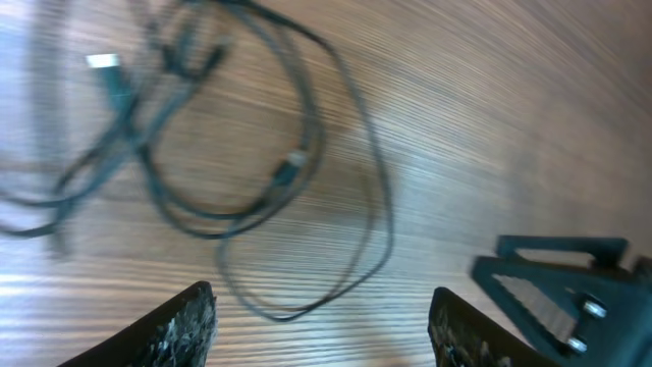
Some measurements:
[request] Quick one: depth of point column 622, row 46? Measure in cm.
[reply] 38.9 cm.
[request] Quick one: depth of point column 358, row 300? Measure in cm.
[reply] 31.4 cm.
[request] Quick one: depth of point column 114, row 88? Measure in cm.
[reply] 18.7 cm.
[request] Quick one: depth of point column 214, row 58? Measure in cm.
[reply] 20.6 cm.
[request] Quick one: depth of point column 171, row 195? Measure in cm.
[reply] 21.7 cm.
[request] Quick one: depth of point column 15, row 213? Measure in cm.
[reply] 18.4 cm.
